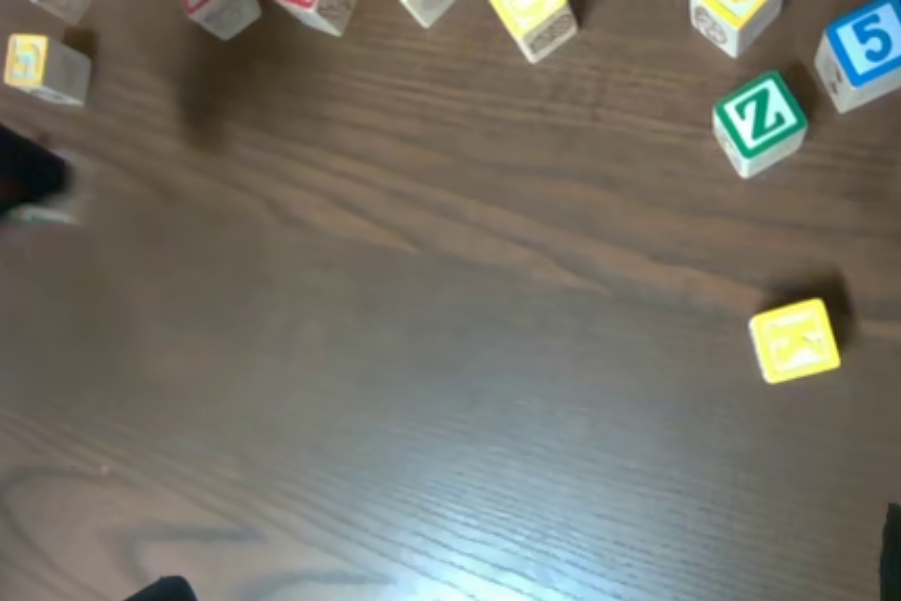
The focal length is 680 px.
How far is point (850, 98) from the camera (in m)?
0.29
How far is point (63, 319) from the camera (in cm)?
43.4
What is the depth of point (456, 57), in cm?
35.9
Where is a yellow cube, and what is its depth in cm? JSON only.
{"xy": [791, 329], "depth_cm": 28.7}
